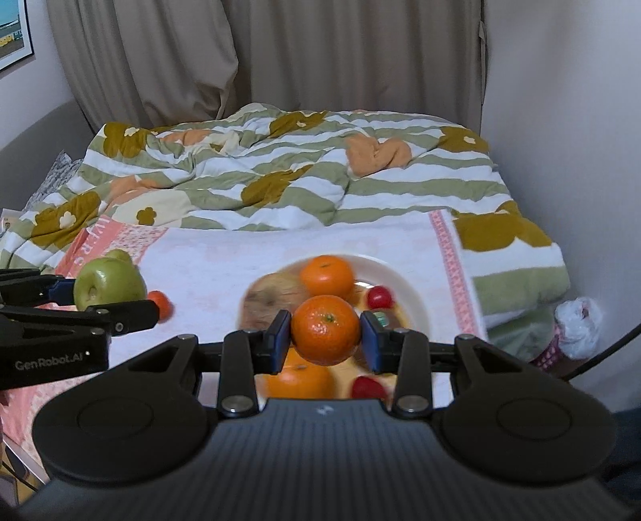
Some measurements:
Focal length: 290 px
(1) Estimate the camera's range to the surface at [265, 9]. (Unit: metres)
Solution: approximately 0.988 m
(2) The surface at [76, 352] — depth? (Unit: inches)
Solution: approximately 3.5 in
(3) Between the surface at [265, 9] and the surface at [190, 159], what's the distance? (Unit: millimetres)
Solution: approximately 760 mm
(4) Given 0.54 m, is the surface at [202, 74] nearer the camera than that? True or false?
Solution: false
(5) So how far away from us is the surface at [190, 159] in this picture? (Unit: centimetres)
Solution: approximately 97.2 cm
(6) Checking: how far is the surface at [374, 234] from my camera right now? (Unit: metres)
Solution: approximately 0.420 m
